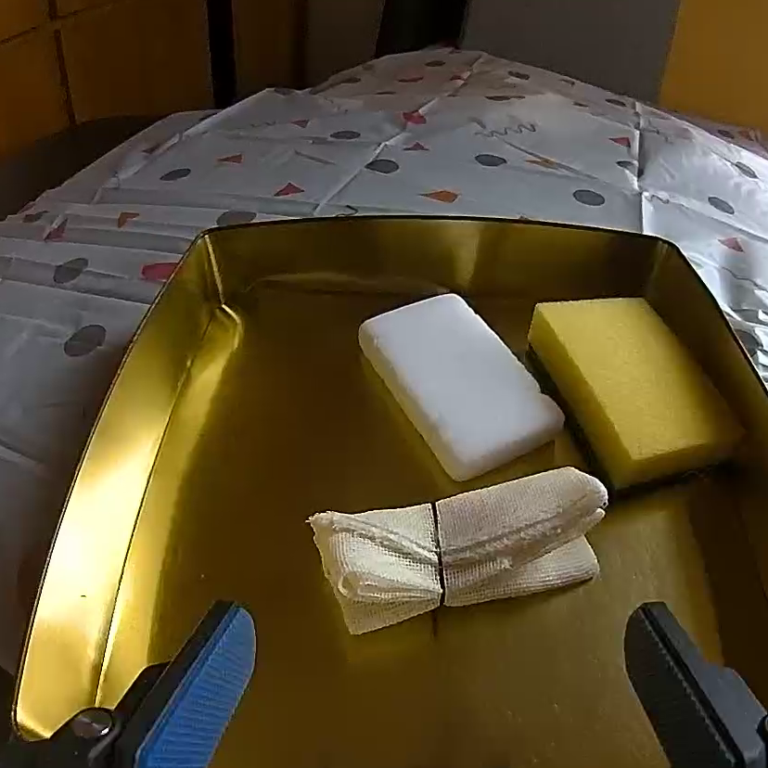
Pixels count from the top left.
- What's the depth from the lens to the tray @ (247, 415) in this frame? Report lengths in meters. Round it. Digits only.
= 0.27
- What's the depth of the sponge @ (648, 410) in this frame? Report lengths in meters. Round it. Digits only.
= 0.24
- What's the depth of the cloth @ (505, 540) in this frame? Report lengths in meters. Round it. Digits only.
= 0.20
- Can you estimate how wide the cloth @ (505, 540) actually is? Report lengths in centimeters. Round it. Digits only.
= 4
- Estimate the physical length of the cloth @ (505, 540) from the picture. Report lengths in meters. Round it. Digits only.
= 0.10
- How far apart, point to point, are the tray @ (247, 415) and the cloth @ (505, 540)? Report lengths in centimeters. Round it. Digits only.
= 14
